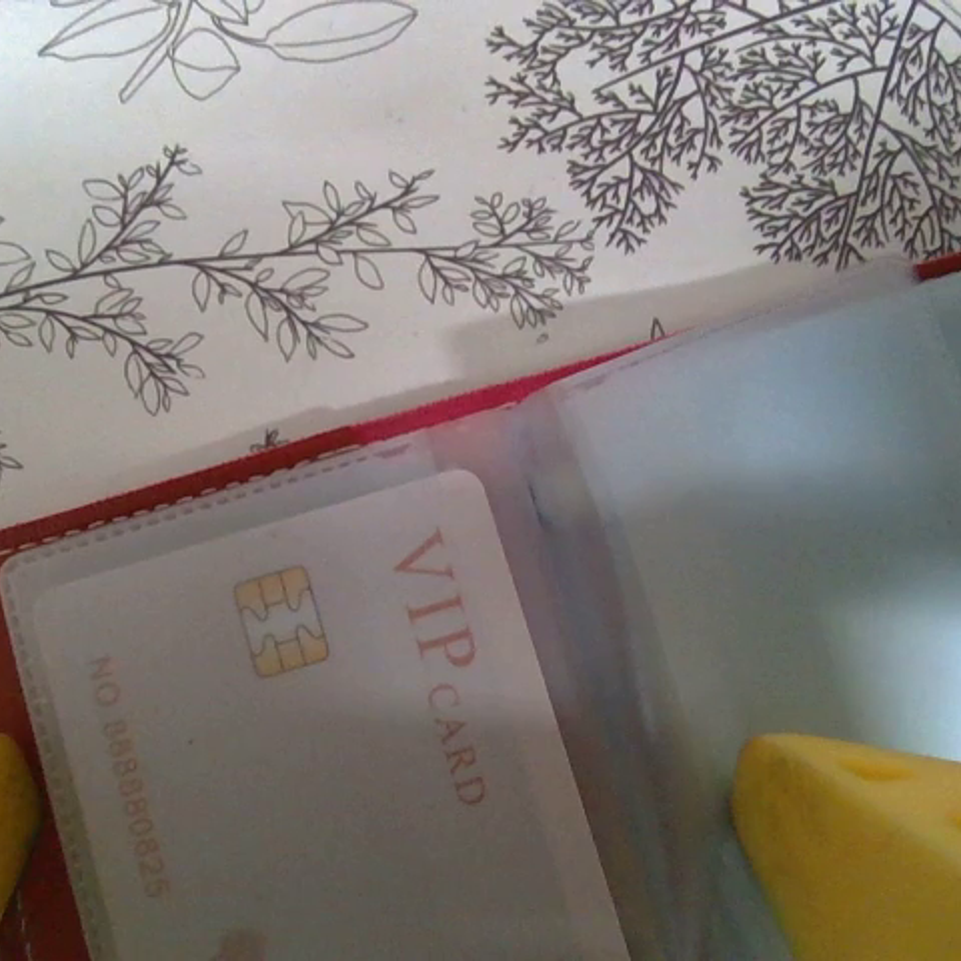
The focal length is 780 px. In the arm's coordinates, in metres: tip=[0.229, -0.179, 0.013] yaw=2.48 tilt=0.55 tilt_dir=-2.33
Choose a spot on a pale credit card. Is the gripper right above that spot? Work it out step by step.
Pale credit card: pixel (293, 715)
Going straight down, the gripper lands at: (406, 767)
Gap right in the image ≈ -0.013 m
Gap up in the image ≈ 0.007 m
Image right, in the arm's axes = (cos(yaw), sin(yaw)) = (cos(2.48), sin(2.48)) = (-0.789, 0.614)
Image up, in the arm's axes = (-sin(yaw), cos(yaw)) = (-0.614, -0.789)
Move = gap right × image right + gap up × image up = -0.013 × (-0.789, 0.614) + 0.007 × (-0.614, -0.789) = (0.006, -0.014) m
Goal = tip + move = (0.229, -0.179) + (0.006, -0.014) = (0.235, -0.193) m
Length of the move = √(0.006² + (-0.014)²) = 0.015 m
Lined up (within 0.02 m)? 0.015 < 0.02, so yes
